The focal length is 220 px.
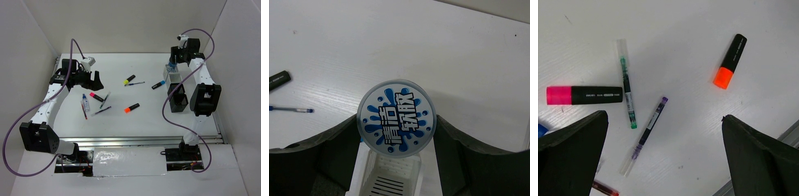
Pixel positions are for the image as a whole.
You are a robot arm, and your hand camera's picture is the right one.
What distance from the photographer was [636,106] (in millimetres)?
352

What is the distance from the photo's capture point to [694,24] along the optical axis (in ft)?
1.235

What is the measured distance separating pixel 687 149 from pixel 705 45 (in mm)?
185

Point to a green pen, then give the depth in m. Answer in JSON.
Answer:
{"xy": [627, 83], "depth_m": 0.340}

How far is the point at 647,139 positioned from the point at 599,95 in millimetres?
106

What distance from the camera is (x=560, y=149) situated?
0.091 metres

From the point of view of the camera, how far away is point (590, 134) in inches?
4.82

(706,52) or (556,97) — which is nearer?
(556,97)

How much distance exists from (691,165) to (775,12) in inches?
13.48

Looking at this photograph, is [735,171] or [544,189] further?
[735,171]

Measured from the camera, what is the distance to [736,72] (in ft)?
1.326

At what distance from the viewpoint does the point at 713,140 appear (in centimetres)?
39.5

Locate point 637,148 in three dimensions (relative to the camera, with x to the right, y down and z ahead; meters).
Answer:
(-0.049, 0.081, 0.350)

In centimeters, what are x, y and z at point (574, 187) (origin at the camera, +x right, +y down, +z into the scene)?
(-4.5, 4.2, 10.4)

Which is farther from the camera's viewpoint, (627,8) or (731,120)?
(627,8)

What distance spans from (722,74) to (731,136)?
0.269 meters

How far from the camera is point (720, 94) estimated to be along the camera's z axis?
39.6 centimetres

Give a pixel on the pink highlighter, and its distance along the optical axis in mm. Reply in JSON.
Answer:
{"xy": [584, 94], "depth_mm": 315}

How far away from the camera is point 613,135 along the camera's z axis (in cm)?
34.3
